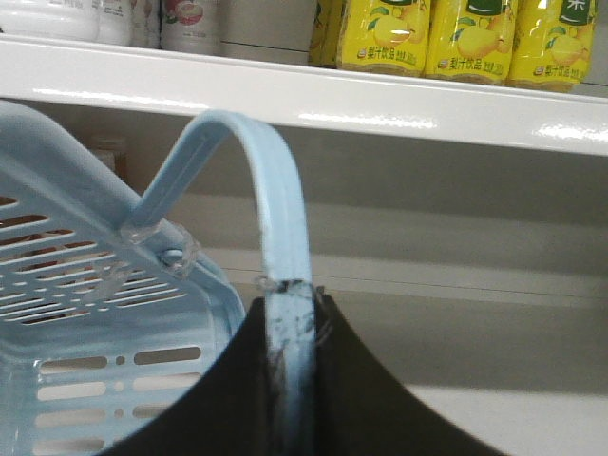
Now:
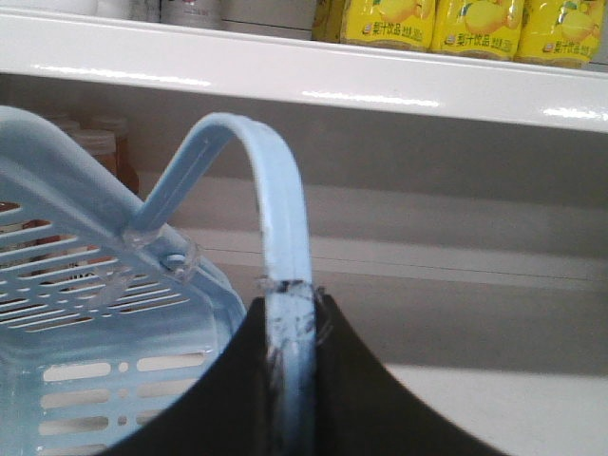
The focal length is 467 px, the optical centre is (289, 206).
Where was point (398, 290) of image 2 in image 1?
[396, 308]
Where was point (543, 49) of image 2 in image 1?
[534, 73]
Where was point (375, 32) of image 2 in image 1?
[370, 56]
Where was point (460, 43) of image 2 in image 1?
[453, 66]
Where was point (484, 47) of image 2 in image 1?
[477, 71]
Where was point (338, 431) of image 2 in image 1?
on the gripper
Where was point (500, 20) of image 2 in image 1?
[491, 44]
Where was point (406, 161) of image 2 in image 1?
[402, 179]
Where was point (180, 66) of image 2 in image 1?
[178, 90]
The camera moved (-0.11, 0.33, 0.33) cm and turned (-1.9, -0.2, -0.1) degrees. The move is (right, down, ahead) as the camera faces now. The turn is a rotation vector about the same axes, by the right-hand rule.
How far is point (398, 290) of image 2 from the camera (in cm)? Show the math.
Match in image 1: (396, 308)
Lens distortion: small
Without the rotation = (396, 308) rotated by (1.9, 0.2, 0.1) degrees = (397, 292)
Parallax in y = 292 - 290 = 2 px, too small to triangulate
Estimated depth: about 63.6 cm
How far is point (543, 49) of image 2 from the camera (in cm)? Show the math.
Match in image 1: (534, 73)
Lens distortion: small
Without the rotation = (534, 73) rotated by (1.9, 0.2, 0.1) degrees = (539, 56)
Parallax in y = 56 - 49 = 7 px, too small to triangulate
Estimated depth: about 32.9 cm
